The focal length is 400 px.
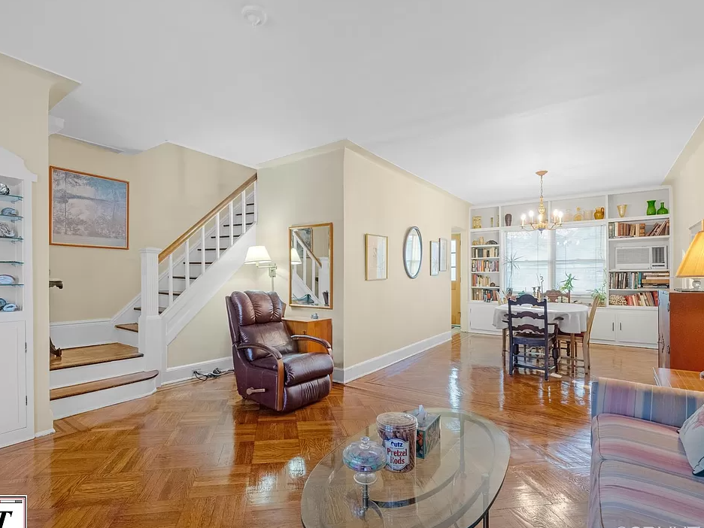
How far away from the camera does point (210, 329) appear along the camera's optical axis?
15.8 feet

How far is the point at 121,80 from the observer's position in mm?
3015

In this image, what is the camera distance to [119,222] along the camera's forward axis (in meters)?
5.06

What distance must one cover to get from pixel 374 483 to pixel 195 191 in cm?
553

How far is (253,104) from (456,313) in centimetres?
665

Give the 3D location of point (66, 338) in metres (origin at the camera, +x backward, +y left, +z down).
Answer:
(-4.43, 3.34, 0.88)

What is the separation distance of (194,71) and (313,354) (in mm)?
2611

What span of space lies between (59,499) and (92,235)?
360cm

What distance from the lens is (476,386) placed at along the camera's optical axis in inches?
173

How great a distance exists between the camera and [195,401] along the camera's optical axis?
3748 millimetres

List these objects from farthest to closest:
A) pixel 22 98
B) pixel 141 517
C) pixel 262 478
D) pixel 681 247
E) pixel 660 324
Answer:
pixel 681 247 > pixel 660 324 > pixel 22 98 > pixel 262 478 > pixel 141 517

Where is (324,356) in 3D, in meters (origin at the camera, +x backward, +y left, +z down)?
(-3.91, 0.28, 0.93)

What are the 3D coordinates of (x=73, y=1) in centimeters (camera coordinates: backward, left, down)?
(-215, 153, -144)

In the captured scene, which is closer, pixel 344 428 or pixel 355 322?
pixel 344 428

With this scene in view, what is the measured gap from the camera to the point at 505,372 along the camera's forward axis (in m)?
5.00

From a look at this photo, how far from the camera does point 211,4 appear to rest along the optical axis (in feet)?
7.28

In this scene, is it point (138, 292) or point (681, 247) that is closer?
point (138, 292)

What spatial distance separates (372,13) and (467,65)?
0.91m

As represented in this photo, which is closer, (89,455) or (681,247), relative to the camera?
(89,455)

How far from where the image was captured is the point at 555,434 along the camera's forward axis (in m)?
3.11

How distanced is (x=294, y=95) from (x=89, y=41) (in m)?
1.44

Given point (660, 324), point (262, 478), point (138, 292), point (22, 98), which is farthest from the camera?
point (138, 292)

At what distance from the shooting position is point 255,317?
12.9 ft
